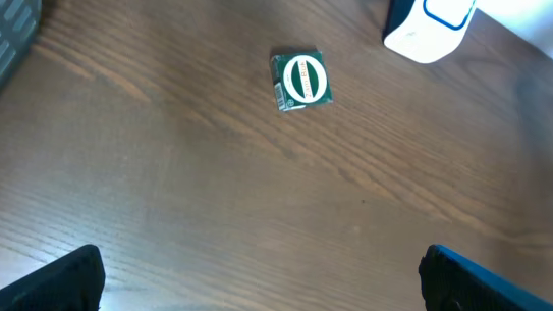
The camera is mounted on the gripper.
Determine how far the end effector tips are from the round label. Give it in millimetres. about 325 mm
